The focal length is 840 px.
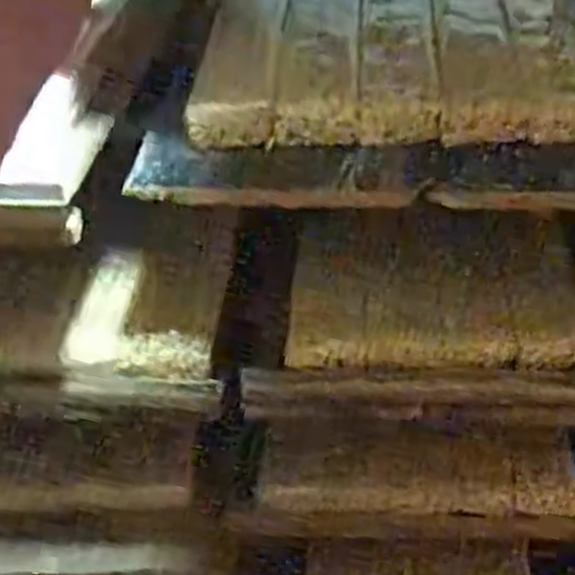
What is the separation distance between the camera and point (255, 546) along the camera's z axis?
34.88 inches

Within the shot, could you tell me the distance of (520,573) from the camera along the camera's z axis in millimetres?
897

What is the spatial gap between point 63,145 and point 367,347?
276mm

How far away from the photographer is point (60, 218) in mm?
590

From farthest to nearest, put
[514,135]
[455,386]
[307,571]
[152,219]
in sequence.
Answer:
[307,571], [152,219], [455,386], [514,135]

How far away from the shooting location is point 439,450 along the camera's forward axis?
0.847 m

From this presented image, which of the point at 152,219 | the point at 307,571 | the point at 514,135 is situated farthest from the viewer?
the point at 307,571

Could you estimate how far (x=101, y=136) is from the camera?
0.652 meters

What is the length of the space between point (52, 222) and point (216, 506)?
41.9 cm

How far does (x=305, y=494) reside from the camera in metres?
0.862

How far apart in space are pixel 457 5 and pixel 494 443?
1.369 ft

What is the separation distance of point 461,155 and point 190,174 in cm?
20.4

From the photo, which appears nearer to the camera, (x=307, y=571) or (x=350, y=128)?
(x=350, y=128)

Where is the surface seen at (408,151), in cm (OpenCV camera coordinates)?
(9.2, -10.1, 63.4)

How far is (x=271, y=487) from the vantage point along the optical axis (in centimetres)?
86.2

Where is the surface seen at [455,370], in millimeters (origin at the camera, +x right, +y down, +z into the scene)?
(143, 71, 698)

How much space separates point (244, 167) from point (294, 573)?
0.469 metres

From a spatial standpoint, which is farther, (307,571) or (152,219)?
(307,571)

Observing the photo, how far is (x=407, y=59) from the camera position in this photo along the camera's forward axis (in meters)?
0.684

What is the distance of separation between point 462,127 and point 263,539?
48.9 cm

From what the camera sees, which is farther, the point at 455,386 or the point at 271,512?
the point at 271,512

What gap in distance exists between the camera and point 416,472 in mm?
854

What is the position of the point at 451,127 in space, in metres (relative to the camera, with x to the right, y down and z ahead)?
(0.124, -0.119, 0.631)
